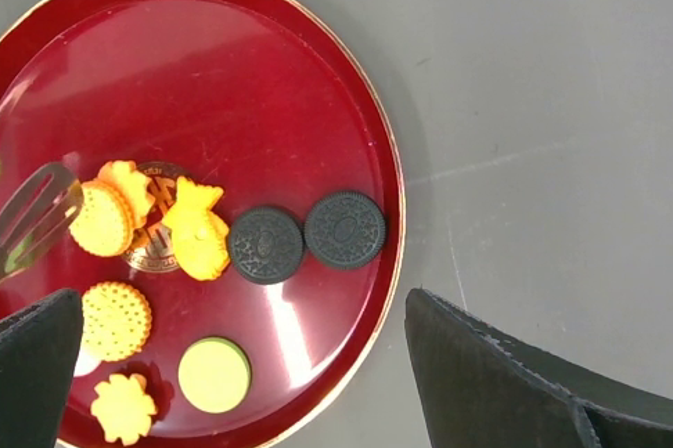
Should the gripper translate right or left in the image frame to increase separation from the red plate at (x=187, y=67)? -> Right.
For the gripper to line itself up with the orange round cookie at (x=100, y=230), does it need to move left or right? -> Left.
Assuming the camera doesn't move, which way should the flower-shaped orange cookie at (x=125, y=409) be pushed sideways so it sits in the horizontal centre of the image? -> Right.
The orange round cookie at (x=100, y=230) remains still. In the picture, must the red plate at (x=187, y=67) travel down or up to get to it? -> Down.
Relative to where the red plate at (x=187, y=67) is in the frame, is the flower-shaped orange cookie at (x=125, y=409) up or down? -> Down.
